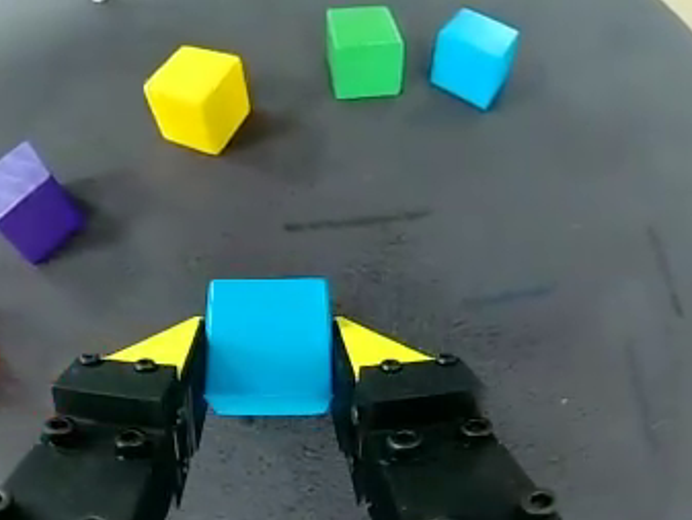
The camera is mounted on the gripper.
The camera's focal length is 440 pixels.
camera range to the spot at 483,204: 16.0 centimetres
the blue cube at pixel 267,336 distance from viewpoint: 10.0 centimetres
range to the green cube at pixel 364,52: 16.4 centimetres
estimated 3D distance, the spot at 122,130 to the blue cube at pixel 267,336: 13.5 centimetres
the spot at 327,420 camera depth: 12.4 centimetres
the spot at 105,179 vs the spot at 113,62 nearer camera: the spot at 105,179
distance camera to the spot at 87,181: 16.0 centimetres
